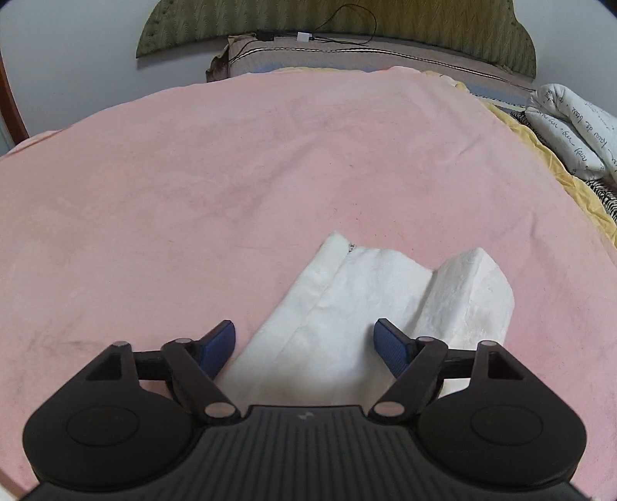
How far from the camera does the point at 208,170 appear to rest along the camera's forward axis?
244 millimetres

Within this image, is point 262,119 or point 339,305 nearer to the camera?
point 339,305

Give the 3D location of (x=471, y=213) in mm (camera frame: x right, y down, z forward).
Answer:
(145, -45, 231)

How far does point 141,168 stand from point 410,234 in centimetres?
26.6

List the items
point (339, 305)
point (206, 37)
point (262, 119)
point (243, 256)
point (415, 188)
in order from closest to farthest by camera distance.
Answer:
1. point (339, 305)
2. point (243, 256)
3. point (415, 188)
4. point (262, 119)
5. point (206, 37)

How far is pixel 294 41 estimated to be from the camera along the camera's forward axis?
81.5cm

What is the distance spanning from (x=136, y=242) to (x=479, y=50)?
1.764 meters

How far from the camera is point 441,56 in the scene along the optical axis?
961mm

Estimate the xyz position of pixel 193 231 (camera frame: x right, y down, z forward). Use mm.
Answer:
(-88, -24, 202)

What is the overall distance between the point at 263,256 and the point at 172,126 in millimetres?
237

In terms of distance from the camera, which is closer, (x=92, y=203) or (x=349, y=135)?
(x=92, y=203)

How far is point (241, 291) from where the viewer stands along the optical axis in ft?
0.575

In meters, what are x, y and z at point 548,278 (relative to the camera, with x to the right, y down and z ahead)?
(0.212, 0.014, 0.194)

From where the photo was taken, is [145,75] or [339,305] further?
[145,75]

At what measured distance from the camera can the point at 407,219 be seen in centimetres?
22.1

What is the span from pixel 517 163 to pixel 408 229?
0.239m

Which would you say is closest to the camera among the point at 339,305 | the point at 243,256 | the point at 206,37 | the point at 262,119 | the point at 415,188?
the point at 339,305

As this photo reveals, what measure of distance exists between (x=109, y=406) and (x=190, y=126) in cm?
32.9

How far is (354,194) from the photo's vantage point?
23.2cm

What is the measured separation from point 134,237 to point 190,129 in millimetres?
164

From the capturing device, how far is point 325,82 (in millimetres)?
370

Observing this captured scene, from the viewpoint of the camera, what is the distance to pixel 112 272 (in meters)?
0.179

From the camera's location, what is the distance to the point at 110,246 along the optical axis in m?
0.193
